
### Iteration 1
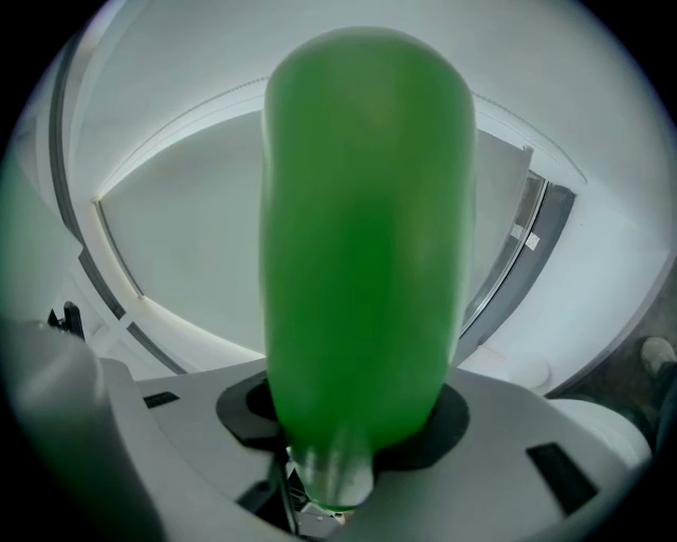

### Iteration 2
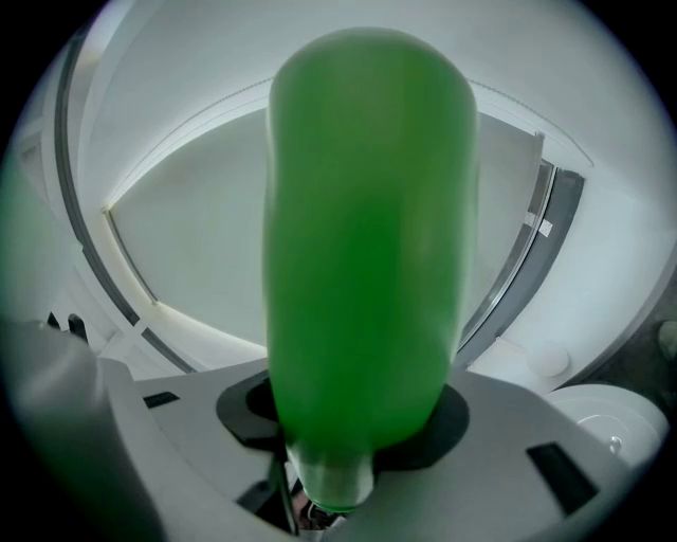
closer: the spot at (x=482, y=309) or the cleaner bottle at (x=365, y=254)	the cleaner bottle at (x=365, y=254)
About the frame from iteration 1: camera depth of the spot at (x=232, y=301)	425 millimetres
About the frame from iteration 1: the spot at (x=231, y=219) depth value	273 millimetres
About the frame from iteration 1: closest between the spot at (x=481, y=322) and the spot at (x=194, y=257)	the spot at (x=194, y=257)
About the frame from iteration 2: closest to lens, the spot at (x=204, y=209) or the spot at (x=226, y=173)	the spot at (x=226, y=173)
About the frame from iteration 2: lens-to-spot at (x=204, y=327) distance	713 millimetres
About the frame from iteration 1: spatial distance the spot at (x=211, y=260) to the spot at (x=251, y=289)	132 millimetres
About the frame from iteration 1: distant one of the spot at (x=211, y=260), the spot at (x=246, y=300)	the spot at (x=246, y=300)
